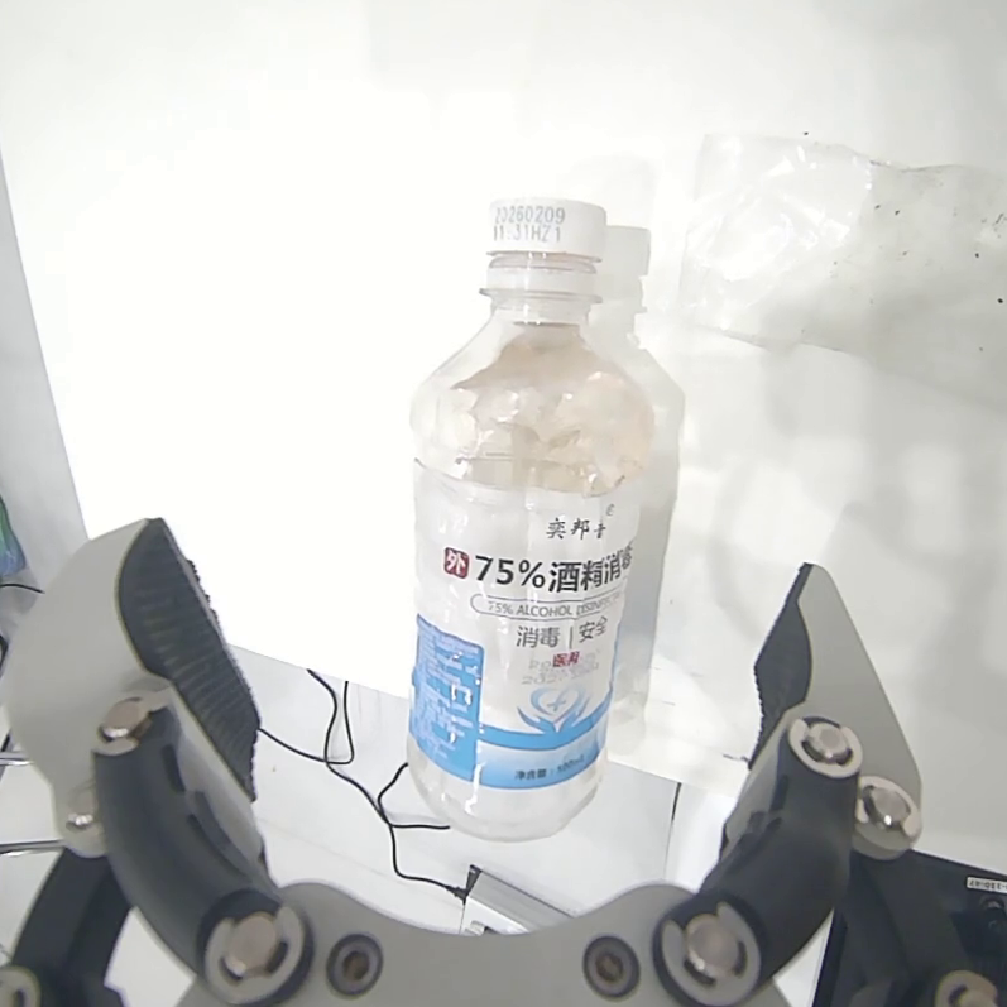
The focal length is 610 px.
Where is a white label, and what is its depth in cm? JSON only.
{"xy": [518, 578], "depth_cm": 15.2}
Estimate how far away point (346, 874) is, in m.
1.361
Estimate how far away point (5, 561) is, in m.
1.529
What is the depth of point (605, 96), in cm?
16.0
